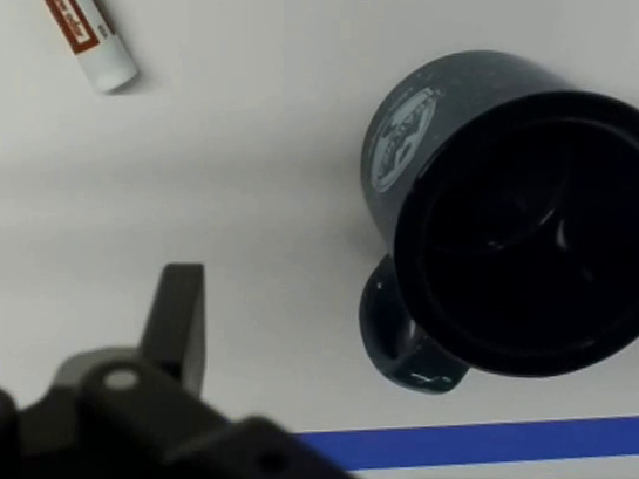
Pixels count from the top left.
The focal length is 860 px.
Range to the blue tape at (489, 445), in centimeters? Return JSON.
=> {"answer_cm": 44.0}
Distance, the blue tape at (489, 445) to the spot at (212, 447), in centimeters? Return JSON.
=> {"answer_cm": 36.8}
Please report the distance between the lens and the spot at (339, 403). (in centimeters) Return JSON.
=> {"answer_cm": 41.6}
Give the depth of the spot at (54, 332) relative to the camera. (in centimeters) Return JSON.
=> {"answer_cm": 37.7}
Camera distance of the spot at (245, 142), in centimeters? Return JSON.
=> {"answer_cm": 35.1}
